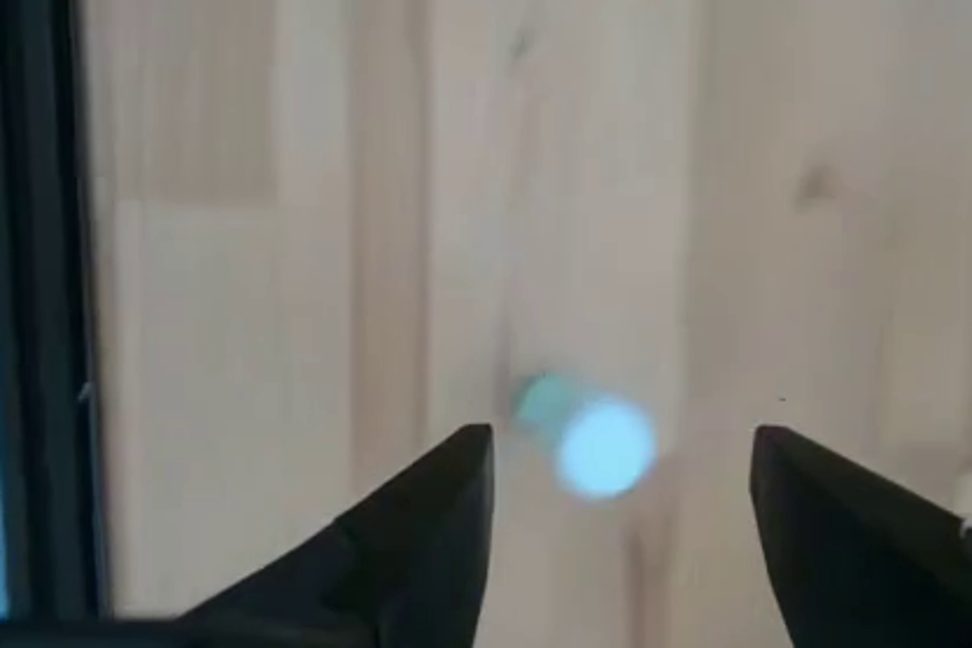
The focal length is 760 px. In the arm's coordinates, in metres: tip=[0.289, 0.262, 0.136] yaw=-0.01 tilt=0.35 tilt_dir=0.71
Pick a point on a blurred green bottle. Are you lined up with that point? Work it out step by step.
Blurred green bottle: at (586, 441)
Going straight down, the gripper lands at: (471, 332)
Offset right in the image ≈ 0.021 m
Offset up in the image ≈ -0.024 m
Image right, in the arm's axes = (cos(yaw), sin(yaw)) = (cos(-0.01), sin(-0.01)) = (1.000, -0.010)
Image up, in the arm's axes = (-sin(yaw), cos(yaw)) = (0.010, 1.000)
Move = offset right · image right + offset up · image up = 0.021 · (1.000, -0.010) + (-0.024) · (0.010, 1.000) = (0.021, -0.024) m
Goal = tip + move = (0.289, 0.262) + (0.021, -0.024) = (0.310, 0.238) m
Length of the move = √(0.021² + (-0.024)²) = 0.032 m
Lined up (within 0.02 m)? 0.032 ≥ 0.02, so no
